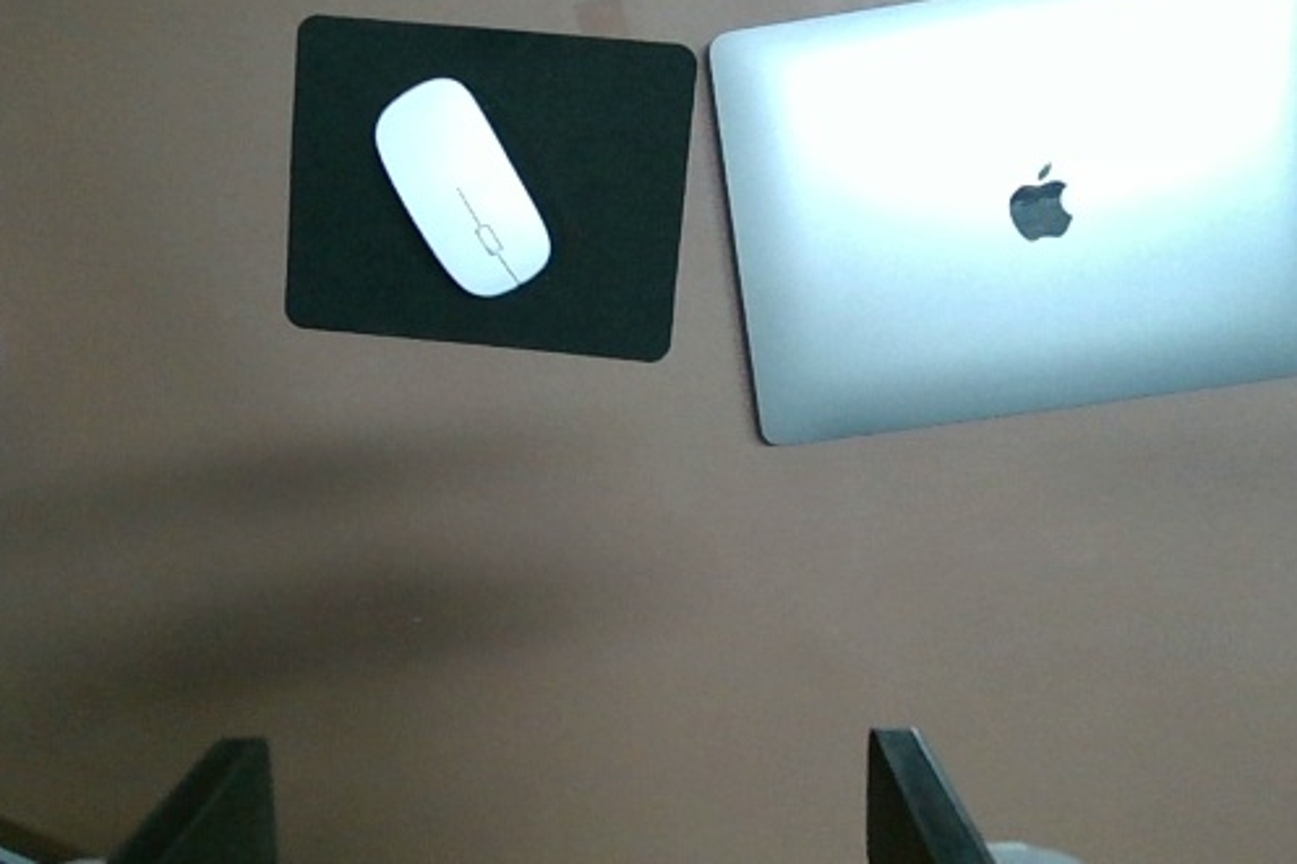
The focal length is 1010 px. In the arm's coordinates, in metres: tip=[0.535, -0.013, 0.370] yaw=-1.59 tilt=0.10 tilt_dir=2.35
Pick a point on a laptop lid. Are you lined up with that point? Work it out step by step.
Laptop lid: pixel (1063, 191)
Going straight down, the gripper lands at: (669, 378)
Gap right in the image ≈ 0.199 m
Gap up in the image ≈ 0.093 m
Image right, in the arm's axes = (cos(yaw), sin(yaw)) = (cos(-1.59), sin(-1.59)) = (-0.019, -1.000)
Image up, in the arm's axes = (-sin(yaw), cos(yaw)) = (1.000, -0.019)
Move = gap right × image right + gap up × image up = 0.199 × (-0.019, -1.000) + 0.093 × (1.000, -0.019) = (0.089, -0.201) m
Goal = tip + move = (0.535, -0.013) + (0.089, -0.201) = (0.624, -0.214) m
Distance to move = √(0.089² + (-0.201)²) = 0.220 m
Lined up (within 0.02 m)? 0.220 ≥ 0.02, so no
